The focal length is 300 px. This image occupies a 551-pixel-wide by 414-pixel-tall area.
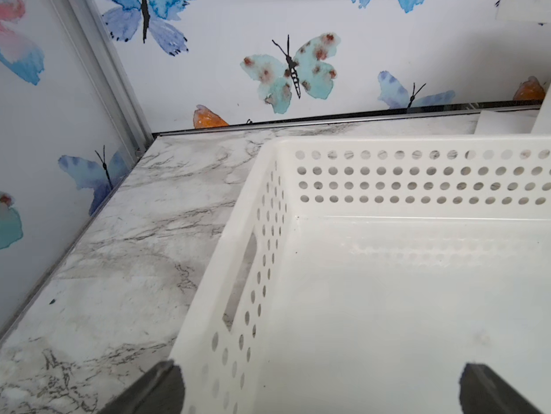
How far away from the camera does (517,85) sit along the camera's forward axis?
1.425 feet

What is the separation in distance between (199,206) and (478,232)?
0.948 feet

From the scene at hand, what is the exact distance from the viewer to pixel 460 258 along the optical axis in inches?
9.16

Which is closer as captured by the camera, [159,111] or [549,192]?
[549,192]

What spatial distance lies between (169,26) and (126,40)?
0.07 m

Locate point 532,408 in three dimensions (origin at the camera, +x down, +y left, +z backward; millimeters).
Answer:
(47, -64, -65)

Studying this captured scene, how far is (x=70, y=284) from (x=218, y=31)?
0.35 m

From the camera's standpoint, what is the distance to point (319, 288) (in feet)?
0.79

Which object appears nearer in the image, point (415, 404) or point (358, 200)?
point (415, 404)

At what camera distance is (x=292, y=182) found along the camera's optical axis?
0.28m

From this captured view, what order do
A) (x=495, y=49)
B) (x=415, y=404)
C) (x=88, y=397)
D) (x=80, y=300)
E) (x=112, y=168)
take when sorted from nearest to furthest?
(x=415, y=404), (x=88, y=397), (x=80, y=300), (x=495, y=49), (x=112, y=168)

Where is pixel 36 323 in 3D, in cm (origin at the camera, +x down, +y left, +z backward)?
(8.9, 19.1, -27.4)

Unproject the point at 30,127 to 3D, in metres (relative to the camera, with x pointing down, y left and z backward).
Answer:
(-0.089, 0.287, -0.403)

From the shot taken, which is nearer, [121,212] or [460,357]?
[460,357]

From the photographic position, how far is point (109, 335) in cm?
25.2

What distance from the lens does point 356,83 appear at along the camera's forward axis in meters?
0.47

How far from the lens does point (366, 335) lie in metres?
0.20

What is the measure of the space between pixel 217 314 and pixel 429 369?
14.0 cm

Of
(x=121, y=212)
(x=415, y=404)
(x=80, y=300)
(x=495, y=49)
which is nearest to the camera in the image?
(x=415, y=404)

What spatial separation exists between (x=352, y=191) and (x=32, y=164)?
383 mm

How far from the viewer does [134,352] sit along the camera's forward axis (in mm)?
237

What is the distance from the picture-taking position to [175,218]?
0.35m

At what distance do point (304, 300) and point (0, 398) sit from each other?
0.21m
